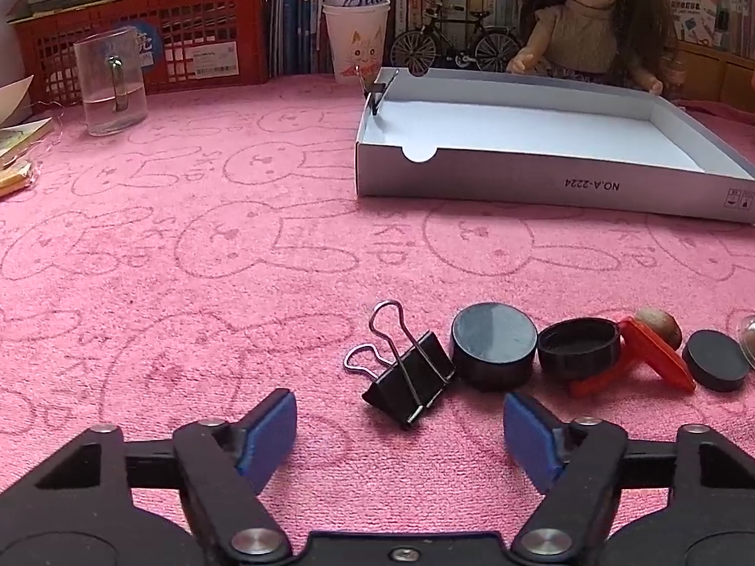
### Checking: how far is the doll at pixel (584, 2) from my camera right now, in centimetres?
Roughly 46.2 centimetres.

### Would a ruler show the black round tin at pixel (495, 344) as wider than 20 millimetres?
Yes.

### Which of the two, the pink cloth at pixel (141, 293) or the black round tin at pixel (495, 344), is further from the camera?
The pink cloth.

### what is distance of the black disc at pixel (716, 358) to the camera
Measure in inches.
Roughly 7.3 inches.

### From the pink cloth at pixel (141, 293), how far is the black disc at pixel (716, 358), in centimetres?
Roughly 27.2 centimetres.

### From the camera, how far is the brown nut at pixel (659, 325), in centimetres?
Roughly 19.0 centimetres.

